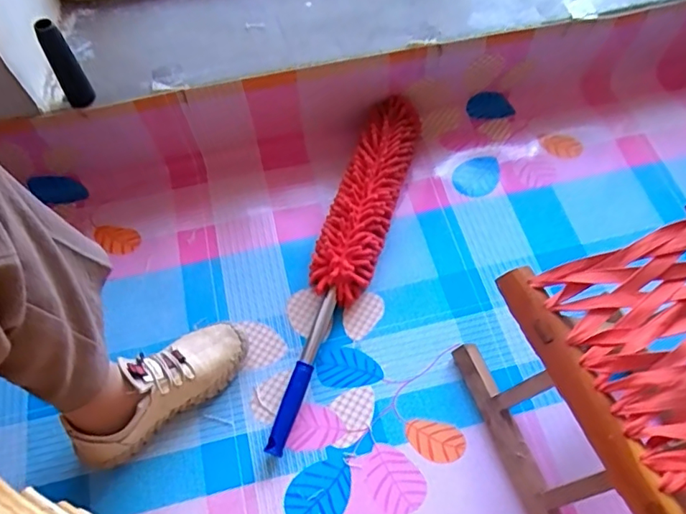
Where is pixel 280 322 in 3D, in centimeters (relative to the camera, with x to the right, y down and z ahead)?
(-8.8, 9.2, 73.0)

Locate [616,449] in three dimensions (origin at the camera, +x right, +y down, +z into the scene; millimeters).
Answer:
(217, 153, 412)

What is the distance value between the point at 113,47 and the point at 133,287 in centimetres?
35.2

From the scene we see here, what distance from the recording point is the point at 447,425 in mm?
660

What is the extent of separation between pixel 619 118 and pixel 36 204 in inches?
33.80

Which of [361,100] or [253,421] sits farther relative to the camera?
[361,100]

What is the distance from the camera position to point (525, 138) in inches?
33.76

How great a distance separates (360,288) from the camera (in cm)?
72.6

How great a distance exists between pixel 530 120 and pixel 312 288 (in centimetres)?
46.4

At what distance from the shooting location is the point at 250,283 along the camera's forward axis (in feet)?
2.47

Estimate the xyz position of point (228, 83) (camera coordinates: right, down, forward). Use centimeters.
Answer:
(-16.2, -24.4, 73.3)

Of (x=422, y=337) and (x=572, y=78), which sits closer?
(x=422, y=337)

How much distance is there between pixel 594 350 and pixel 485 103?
0.52 meters

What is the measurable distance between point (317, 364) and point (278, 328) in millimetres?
76

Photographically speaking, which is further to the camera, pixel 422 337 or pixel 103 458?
pixel 422 337

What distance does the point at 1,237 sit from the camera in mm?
412

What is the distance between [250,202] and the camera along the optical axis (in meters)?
0.84

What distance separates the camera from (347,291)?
71.1 centimetres

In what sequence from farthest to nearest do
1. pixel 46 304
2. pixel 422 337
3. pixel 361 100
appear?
pixel 361 100, pixel 422 337, pixel 46 304

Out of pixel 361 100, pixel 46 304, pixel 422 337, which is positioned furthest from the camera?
pixel 361 100

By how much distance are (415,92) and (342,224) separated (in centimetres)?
25.3

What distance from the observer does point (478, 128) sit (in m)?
0.86

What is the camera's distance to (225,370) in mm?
667
